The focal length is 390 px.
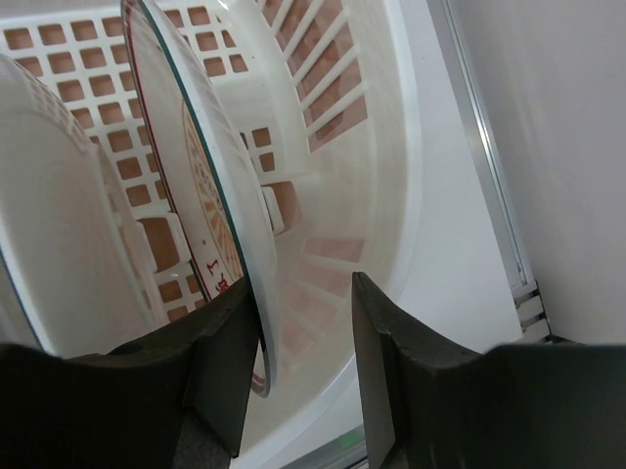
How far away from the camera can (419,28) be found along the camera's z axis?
390 millimetres

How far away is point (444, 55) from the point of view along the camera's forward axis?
0.415 m

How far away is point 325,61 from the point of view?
0.260 metres

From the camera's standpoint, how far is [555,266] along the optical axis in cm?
44.3

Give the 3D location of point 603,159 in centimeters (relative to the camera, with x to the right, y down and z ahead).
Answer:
(26.9, -6.9, 36.3)

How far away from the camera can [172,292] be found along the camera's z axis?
306 mm

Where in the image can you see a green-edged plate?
[196, 176]

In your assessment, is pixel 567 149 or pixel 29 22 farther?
pixel 567 149

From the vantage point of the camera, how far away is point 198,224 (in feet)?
0.848

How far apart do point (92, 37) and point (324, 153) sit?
0.199 meters

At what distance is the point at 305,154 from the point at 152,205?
12.9 cm

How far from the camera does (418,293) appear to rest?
385 mm

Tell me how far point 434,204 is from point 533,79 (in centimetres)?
17.2

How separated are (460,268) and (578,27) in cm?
24.8

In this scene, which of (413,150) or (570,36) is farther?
(570,36)

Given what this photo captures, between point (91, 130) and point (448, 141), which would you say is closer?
point (91, 130)

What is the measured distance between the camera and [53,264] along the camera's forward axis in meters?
0.115

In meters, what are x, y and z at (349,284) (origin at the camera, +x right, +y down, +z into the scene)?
(0.016, 0.030, 0.221)
